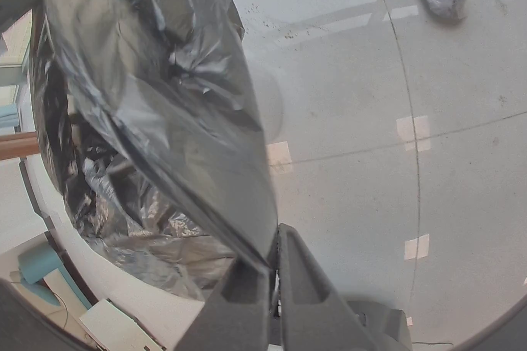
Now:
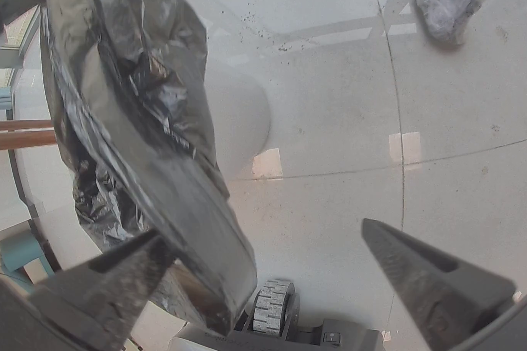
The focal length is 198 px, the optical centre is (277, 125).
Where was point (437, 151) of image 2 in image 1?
[448, 125]
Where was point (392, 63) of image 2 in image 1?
[396, 41]
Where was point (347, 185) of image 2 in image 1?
[362, 164]
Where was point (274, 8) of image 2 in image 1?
out of view
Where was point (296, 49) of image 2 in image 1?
[302, 35]
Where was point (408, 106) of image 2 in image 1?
[415, 82]
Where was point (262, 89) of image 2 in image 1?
[272, 77]
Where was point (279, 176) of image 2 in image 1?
[295, 161]
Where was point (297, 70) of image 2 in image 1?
[304, 56]
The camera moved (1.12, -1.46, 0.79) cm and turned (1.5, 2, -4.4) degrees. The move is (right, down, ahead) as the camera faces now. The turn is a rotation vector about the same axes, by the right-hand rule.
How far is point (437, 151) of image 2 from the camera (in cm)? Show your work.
Same point in image 1: (448, 125)
Lens distortion: too large to triangulate
Depth ~ 27.6 cm
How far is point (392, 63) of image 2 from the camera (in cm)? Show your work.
Same point in image 1: (396, 41)
Lens distortion: too large to triangulate
Depth ~ 28.7 cm
